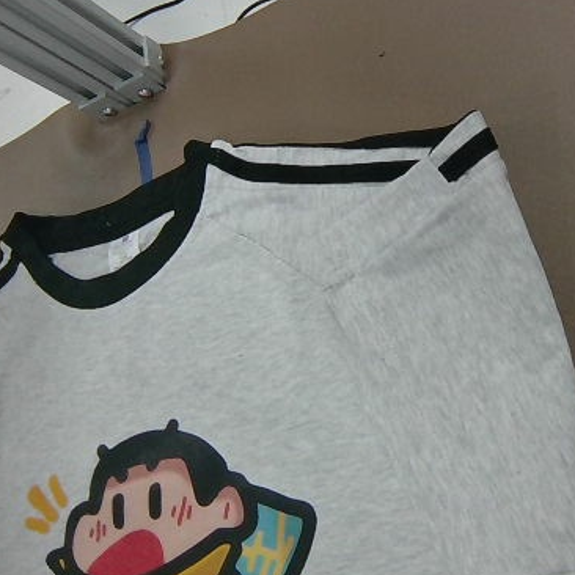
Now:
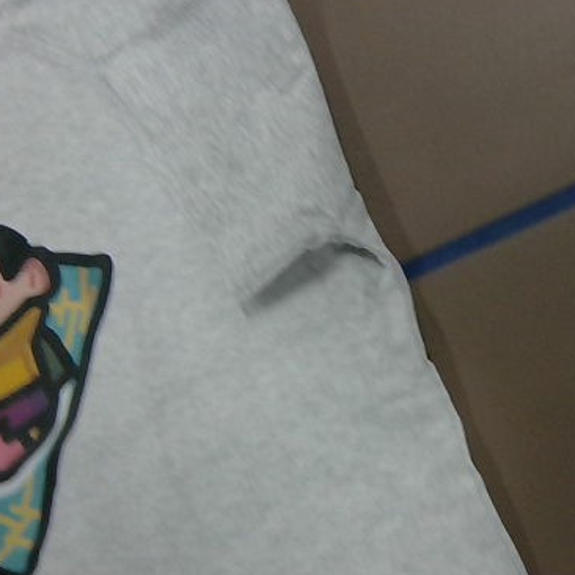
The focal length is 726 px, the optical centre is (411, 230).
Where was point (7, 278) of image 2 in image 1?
[200, 502]
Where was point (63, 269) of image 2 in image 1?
[261, 508]
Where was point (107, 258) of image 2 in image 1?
[310, 508]
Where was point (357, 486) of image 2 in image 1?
out of view
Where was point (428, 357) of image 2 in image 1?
out of view
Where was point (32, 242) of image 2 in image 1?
[230, 466]
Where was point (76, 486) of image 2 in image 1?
out of view
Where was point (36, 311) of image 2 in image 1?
[226, 548]
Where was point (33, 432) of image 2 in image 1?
out of view
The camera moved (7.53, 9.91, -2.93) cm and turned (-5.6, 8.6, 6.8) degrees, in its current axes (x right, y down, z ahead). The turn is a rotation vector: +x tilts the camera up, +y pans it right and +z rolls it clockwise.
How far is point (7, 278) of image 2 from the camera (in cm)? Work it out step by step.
Match in image 1: (200, 502)
Lens distortion: small
Corrected for the turn = (200, 502) rotated by (5.6, -8.6, -6.8) degrees = (116, 465)
Parallax in y = 465 - 278 = 187 px
Pixels from centre = 465 - 230 = 235 px
Depth = (focal length * move down - pixels from centre * move ahead) / parallax = (726 * 9.91 - 235 * (-2.93)) / 187 = (7194.66 - (-688.55)) / 187 = 7883.21 / 187 = 42.2 cm
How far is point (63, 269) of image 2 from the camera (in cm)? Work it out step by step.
Match in image 1: (261, 508)
Lens distortion: small
Corrected for the turn = (261, 508) rotated by (5.6, -8.6, -6.8) degrees = (181, 461)
Parallax in y = 461 - 269 = 192 px
Pixels from centre = 461 - 230 = 231 px
Depth = (focal length * move down - pixels from centre * move ahead) / parallax = (726 * 9.91 - 231 * (-2.93)) / 192 = (7194.66 - (-676.83)) / 192 = 7871.49 / 192 = 41.0 cm
